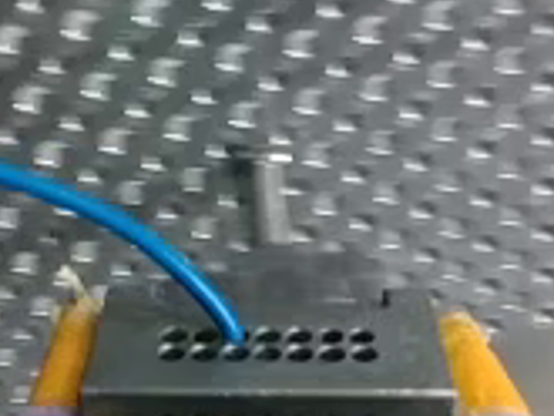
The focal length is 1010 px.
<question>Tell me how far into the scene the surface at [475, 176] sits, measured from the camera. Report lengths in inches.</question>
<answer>12.7 in</answer>
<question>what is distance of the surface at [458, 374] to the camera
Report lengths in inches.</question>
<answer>4.8 in</answer>
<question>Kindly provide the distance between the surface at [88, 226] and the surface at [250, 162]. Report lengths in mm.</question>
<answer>56 mm</answer>
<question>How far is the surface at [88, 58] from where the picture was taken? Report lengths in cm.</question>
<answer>28.3 cm</answer>
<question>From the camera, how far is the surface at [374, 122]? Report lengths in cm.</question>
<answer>30.5 cm</answer>
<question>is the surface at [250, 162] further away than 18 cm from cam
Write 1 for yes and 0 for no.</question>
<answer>1</answer>
